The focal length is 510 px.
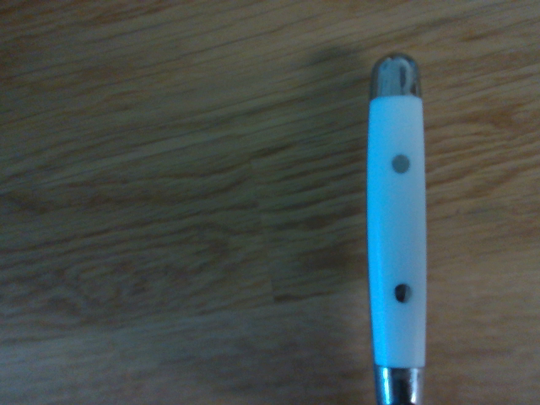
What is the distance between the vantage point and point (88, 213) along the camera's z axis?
160 mm

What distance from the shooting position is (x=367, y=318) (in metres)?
0.16

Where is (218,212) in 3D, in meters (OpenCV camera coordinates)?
(-0.016, 0.005, 0.158)

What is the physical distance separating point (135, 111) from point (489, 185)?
10.9 cm

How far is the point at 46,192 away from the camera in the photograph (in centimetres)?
16.1

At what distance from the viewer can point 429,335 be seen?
155 millimetres

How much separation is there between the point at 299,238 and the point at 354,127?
3.8 cm

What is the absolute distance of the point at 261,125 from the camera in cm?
15.6

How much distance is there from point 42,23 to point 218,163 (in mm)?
69

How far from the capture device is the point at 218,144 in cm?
15.7

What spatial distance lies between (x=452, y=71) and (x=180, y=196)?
0.09 metres

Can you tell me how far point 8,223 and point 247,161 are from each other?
0.08 metres

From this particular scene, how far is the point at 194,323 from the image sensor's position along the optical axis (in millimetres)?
160

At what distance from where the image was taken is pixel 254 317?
15.9 centimetres

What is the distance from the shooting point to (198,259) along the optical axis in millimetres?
159

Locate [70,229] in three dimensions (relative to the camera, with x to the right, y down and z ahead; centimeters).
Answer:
(-6.2, 1.0, 16.1)

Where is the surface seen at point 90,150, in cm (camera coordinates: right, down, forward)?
(-5.6, -1.5, 15.9)

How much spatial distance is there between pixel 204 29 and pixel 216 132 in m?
0.03
